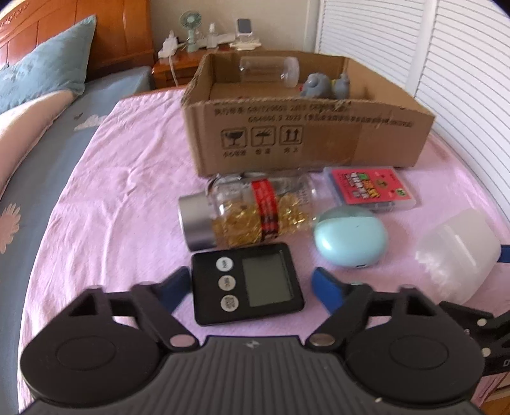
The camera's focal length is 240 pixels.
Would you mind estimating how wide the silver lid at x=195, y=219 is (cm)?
around 2.0 cm
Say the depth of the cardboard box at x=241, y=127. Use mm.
around 182 mm
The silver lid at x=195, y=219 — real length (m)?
around 0.037 m
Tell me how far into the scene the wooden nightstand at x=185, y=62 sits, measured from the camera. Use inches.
around 28.8 in
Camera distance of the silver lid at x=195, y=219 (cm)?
around 14.3 cm
